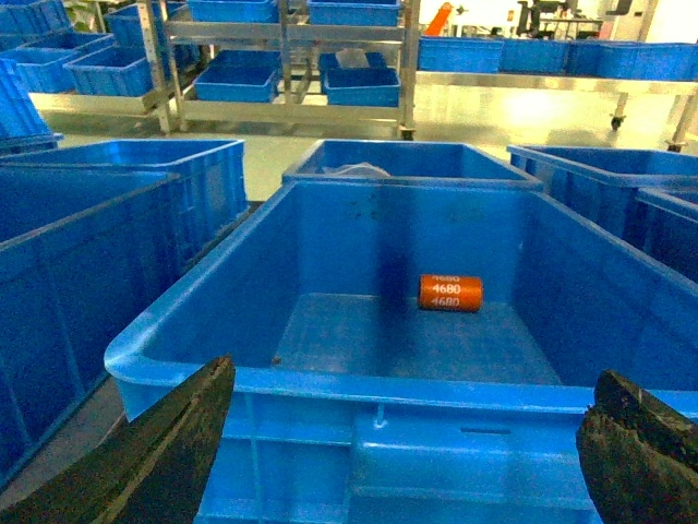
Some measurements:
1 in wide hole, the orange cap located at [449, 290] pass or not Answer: no
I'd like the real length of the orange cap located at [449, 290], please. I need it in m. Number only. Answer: 0.082
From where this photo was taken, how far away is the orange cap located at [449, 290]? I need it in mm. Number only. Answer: 561
